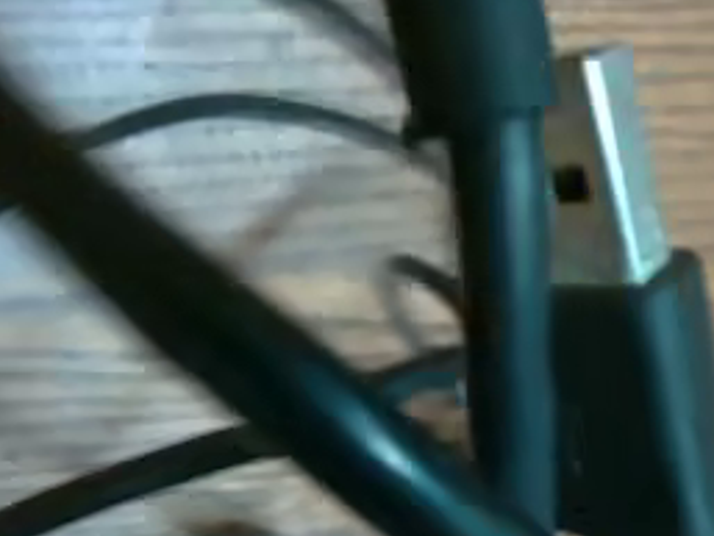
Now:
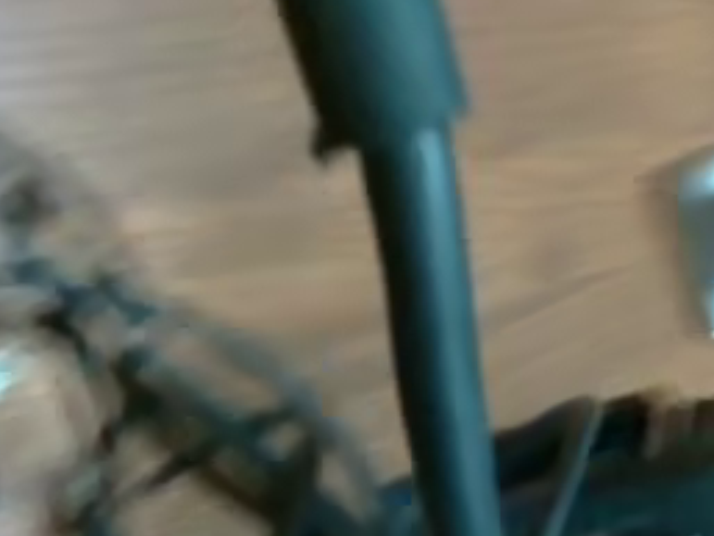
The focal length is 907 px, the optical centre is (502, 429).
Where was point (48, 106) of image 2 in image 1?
[660, 167]
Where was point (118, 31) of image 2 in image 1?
out of view
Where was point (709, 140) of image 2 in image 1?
out of view
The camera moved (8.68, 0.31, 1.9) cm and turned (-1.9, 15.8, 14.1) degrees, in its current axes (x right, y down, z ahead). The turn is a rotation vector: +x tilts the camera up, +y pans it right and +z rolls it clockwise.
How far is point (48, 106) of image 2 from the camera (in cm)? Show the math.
In image 1: (660, 167)
Lens distortion: small
With the camera's turn undone = (660, 167) rotated by (1.9, -15.8, -14.1) degrees = (338, 134)
Parallax in x = 338 - 48 = 290 px
Pixels from centre = 338 - 502 = -164 px
Depth = (focal length · move right - pixels from centre · move ahead) / parallax = (907 · 8.68 - (-164) · 1.9) / 290 = (7872.76 - (-311.6)) / 290 = 8184.36 / 290 = 28.2 cm
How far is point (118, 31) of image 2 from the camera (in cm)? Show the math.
In image 1: out of view, so can't triangulate
Estimated depth ≈ 29.4 cm
